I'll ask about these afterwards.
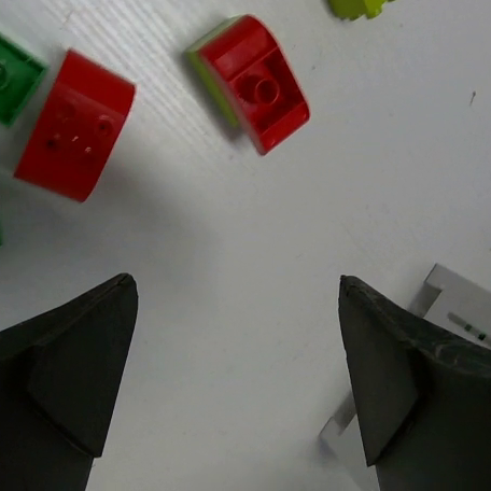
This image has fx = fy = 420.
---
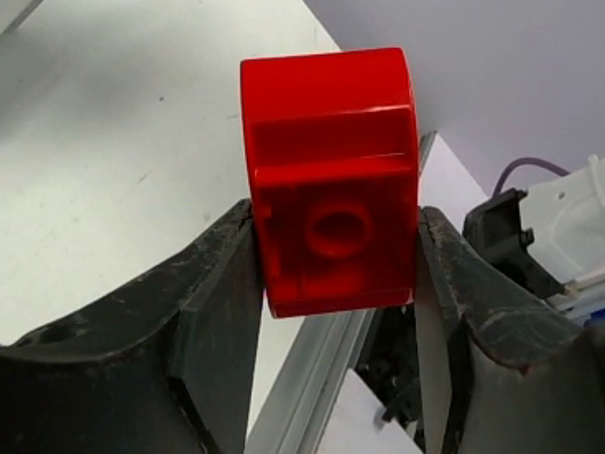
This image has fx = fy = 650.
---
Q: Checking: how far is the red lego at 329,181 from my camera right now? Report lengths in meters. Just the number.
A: 0.121
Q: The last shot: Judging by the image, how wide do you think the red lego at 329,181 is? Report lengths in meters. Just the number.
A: 0.032
